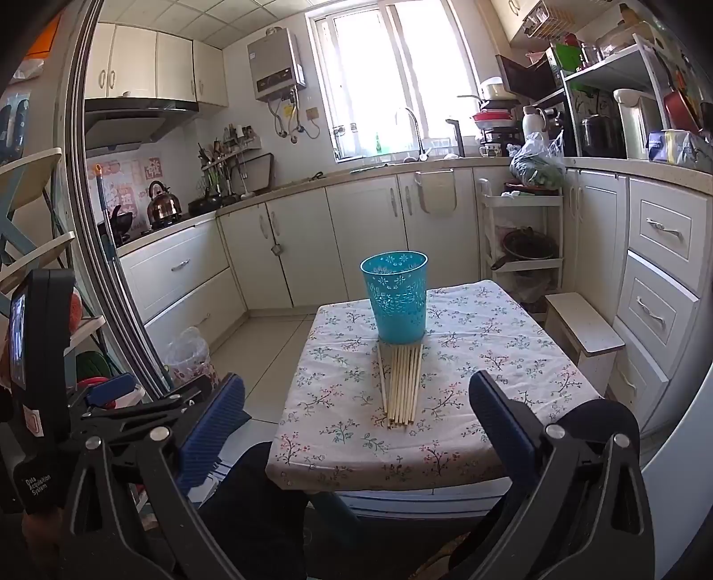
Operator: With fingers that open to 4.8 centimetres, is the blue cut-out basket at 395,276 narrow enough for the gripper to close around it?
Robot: No
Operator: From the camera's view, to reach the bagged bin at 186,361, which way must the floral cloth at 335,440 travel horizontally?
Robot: left
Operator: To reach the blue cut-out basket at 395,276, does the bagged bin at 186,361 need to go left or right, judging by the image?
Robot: right
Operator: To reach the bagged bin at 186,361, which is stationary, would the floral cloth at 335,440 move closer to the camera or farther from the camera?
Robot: farther
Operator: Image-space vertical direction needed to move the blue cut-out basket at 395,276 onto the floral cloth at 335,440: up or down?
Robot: down
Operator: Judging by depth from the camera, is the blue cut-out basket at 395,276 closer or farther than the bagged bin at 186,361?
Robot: closer
